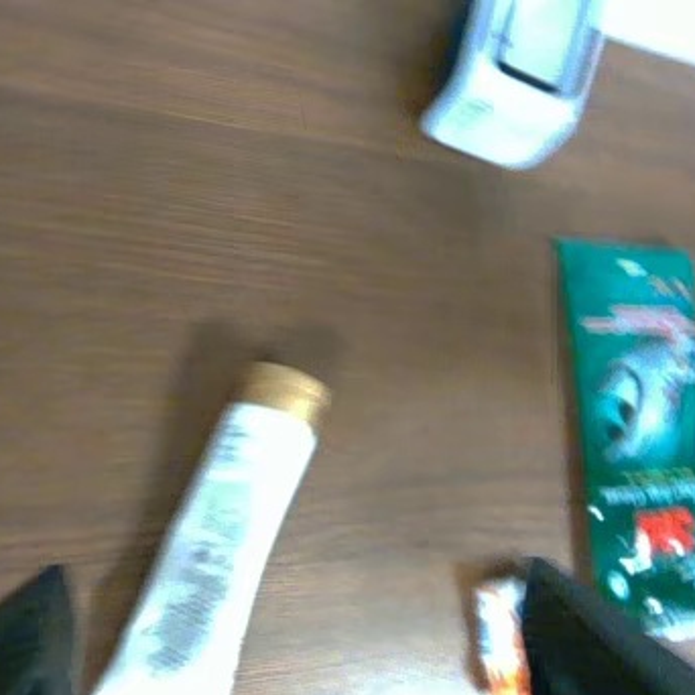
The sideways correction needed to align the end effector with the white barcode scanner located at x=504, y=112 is 0.138 m right.
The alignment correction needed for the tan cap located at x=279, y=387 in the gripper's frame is 0.011 m left and 0.096 m down.
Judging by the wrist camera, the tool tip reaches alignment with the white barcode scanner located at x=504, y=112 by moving up.
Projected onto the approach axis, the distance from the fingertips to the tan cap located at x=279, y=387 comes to 0.248 m.
